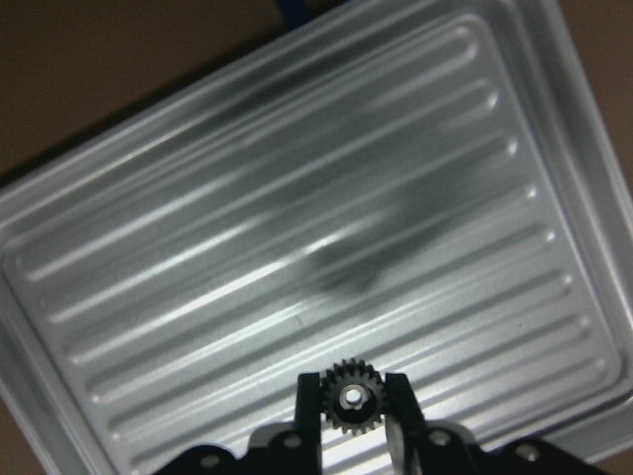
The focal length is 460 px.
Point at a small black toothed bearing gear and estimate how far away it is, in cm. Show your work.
Pixel: (354, 403)
Edges: (349, 360), (357, 432)
Size in the image = sqrt((357 - 349)**2 + (432 - 360)**2) = 72 px
Actual size ~ 2.3 cm
Depth = focal length * actual size / size in the image = 460 * 2.3 / 72 = 14.7 cm
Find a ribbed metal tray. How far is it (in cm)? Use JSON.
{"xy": [390, 190], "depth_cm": 20.5}
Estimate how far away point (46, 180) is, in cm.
20.9
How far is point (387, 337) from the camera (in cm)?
21.3
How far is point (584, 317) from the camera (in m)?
0.209
